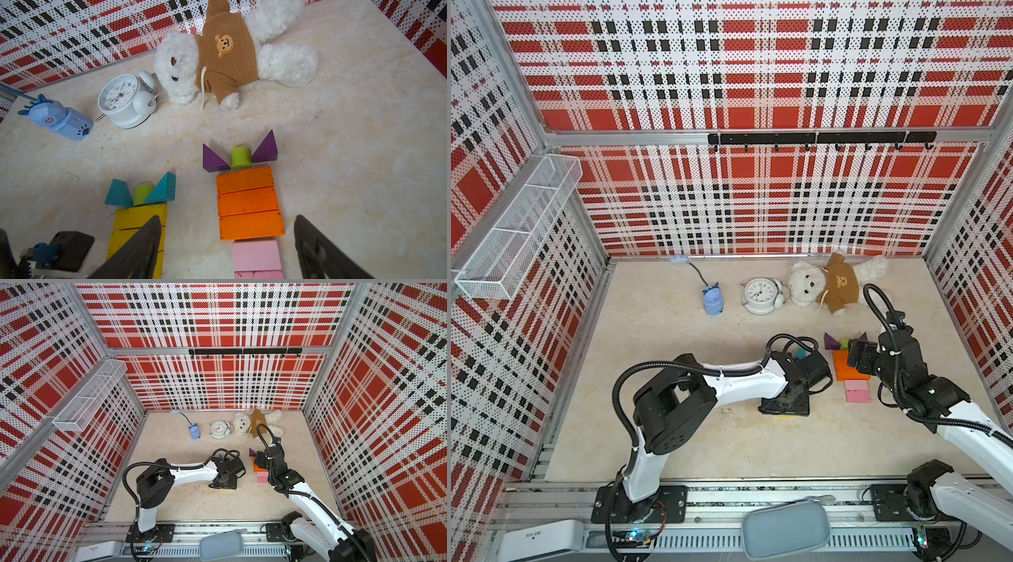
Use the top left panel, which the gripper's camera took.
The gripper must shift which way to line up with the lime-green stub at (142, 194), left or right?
Left.
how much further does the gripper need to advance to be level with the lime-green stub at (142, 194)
Approx. 14.1 centimetres.
